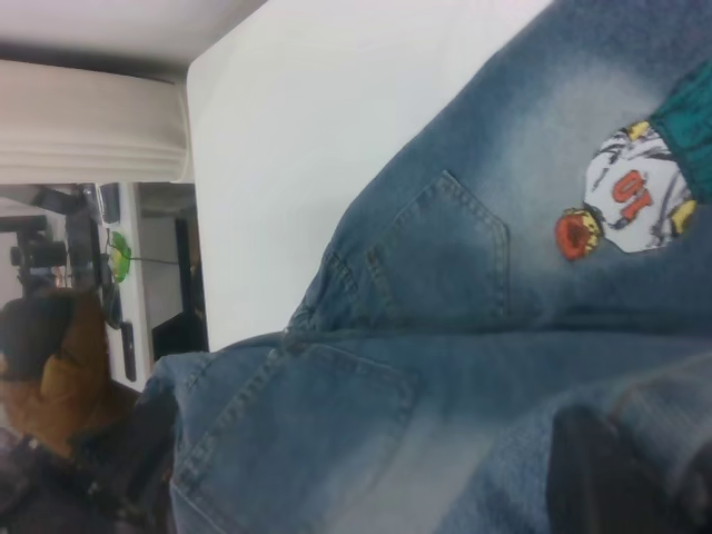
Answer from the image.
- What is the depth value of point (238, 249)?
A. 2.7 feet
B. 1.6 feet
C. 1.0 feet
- A
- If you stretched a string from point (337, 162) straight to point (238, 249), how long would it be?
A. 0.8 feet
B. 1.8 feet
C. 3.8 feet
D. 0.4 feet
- A
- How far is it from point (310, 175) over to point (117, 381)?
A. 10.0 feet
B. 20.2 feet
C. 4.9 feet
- C
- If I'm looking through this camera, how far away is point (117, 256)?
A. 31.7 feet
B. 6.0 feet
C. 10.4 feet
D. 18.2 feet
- B
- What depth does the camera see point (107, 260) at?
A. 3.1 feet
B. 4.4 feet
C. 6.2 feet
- C
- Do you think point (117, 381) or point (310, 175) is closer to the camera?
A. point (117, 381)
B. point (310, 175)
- B
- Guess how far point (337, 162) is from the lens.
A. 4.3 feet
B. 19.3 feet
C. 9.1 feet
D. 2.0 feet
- D
